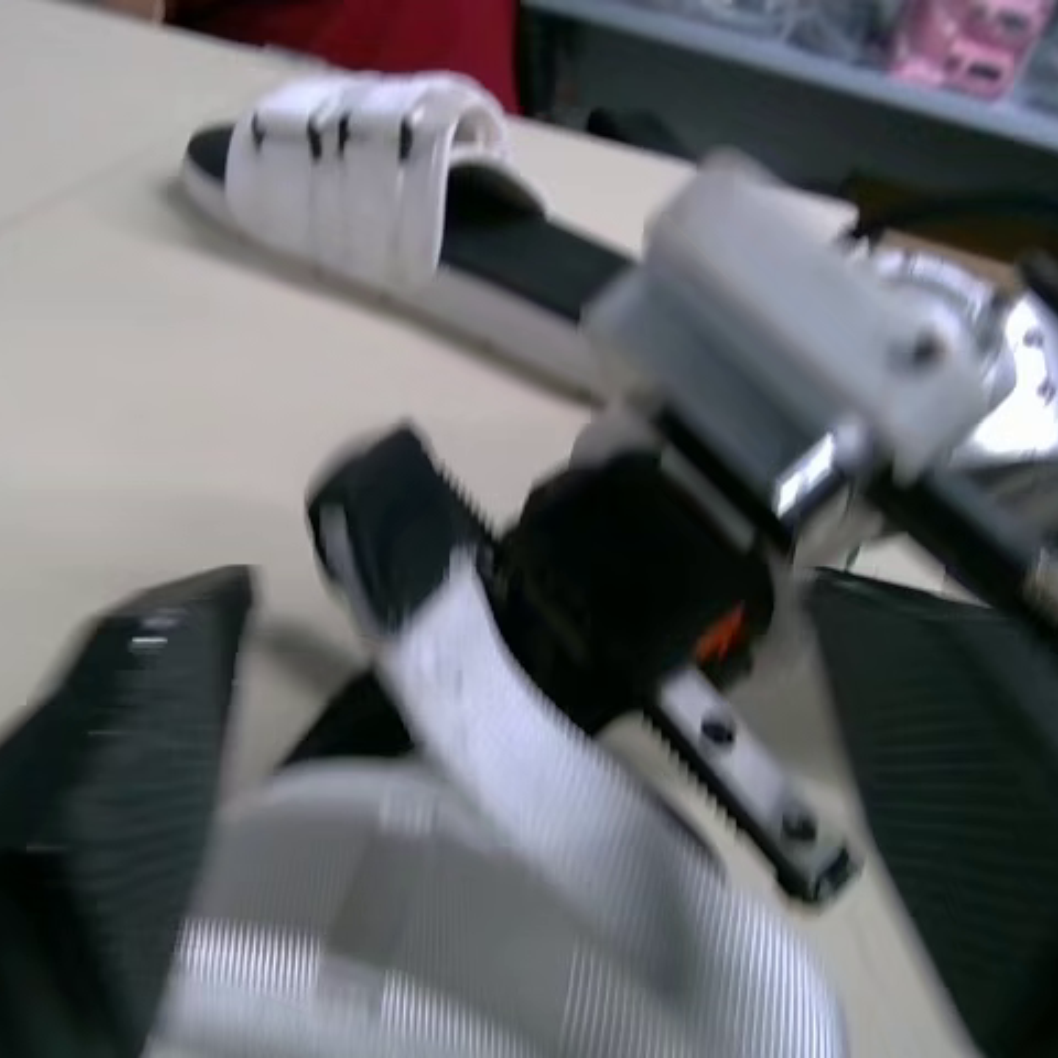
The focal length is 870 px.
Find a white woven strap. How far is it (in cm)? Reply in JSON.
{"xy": [340, 166], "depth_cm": 34.1}
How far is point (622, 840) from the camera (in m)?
0.10
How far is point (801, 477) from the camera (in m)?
0.11
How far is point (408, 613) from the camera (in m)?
0.10
